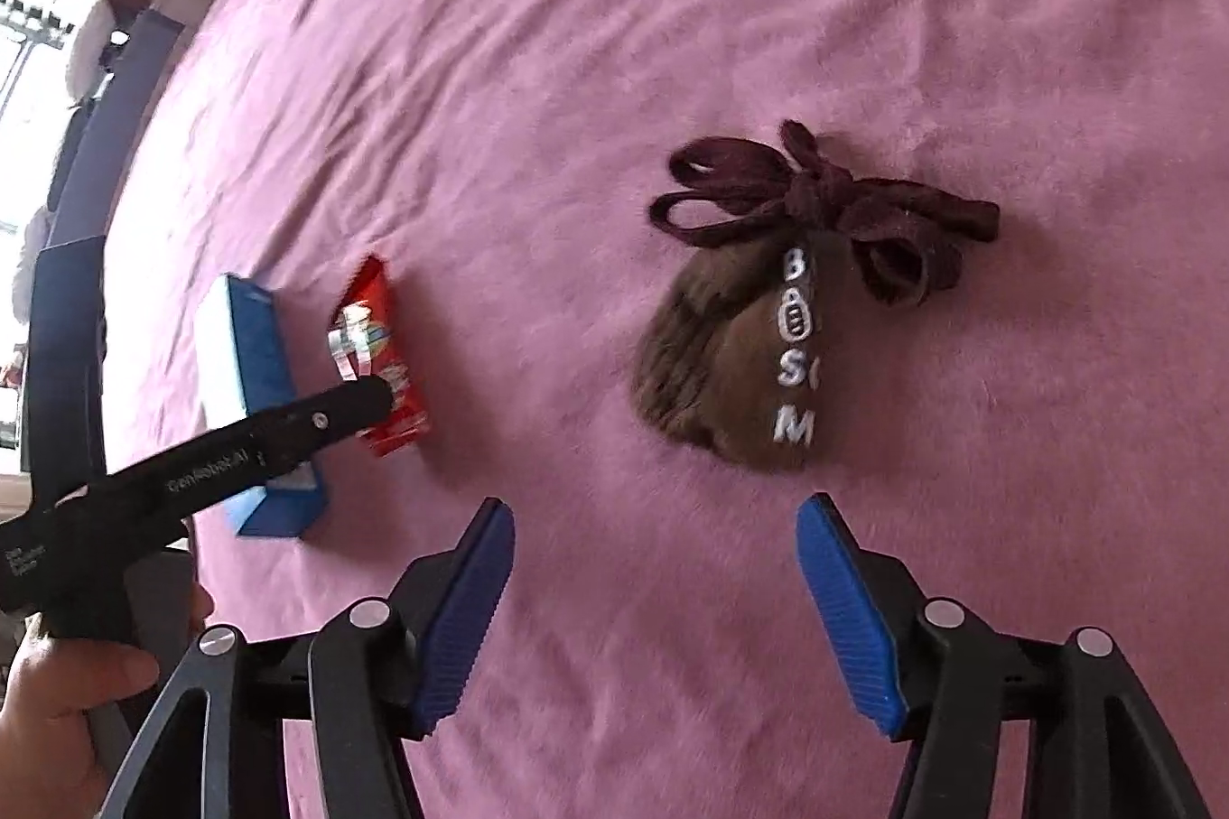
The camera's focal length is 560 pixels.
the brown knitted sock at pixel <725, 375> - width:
6 cm
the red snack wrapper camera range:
24 cm
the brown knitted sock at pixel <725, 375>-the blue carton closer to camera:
the brown knitted sock
